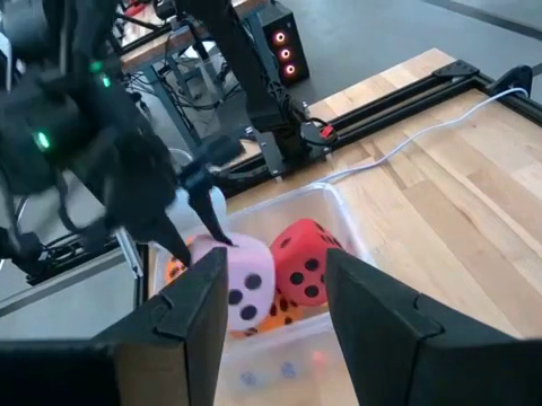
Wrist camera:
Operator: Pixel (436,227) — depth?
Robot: 55.1cm.
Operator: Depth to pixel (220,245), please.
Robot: 38.7cm.
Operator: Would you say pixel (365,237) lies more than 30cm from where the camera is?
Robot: Yes.
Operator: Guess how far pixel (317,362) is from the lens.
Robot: 43.9cm.
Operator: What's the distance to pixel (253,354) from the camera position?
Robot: 36.5cm.
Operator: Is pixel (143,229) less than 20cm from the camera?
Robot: No.
